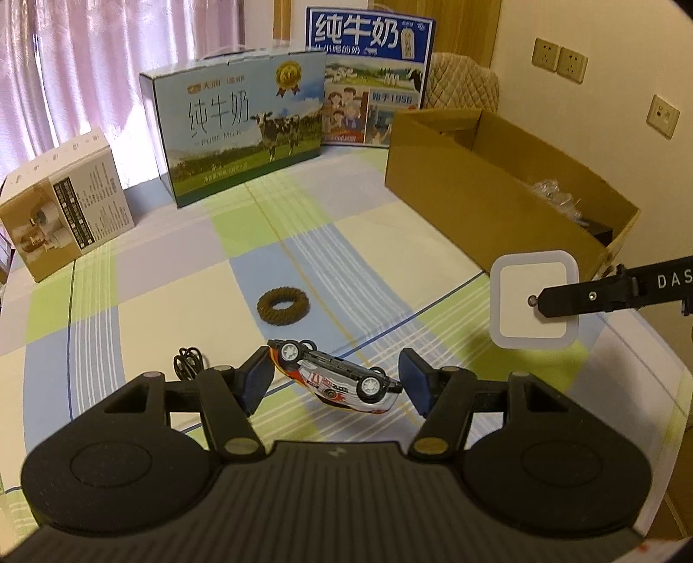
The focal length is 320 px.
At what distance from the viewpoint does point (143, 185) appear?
18.99 inches

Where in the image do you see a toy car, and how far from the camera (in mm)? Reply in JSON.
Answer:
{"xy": [336, 381], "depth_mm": 133}

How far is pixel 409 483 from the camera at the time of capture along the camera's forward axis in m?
0.048

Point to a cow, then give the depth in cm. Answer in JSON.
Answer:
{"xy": [271, 131], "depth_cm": 46.3}

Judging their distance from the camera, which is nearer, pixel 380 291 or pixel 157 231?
pixel 380 291

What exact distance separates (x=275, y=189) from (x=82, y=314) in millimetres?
328

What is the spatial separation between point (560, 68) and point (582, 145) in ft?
0.759

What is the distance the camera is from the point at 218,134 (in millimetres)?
404

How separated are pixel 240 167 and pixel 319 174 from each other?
132 mm

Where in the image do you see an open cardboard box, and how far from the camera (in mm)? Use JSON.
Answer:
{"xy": [468, 195], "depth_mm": 355}

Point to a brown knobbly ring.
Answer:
[284,306]

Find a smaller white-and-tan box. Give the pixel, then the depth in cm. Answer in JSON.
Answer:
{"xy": [65, 208], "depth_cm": 29.8}

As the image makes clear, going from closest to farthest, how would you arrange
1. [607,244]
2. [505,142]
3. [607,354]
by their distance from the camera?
[607,354], [607,244], [505,142]

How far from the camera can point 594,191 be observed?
0.361 meters

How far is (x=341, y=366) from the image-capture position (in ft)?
0.452

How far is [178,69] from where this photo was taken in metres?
0.319

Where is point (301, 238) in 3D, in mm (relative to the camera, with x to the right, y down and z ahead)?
(-45, -46, 401)

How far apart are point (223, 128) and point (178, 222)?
0.147 meters

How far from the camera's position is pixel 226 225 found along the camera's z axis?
1.355ft

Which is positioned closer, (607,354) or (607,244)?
(607,354)

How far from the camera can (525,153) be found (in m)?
0.450

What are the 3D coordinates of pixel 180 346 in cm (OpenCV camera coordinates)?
(-15.2, 6.9, 28.2)
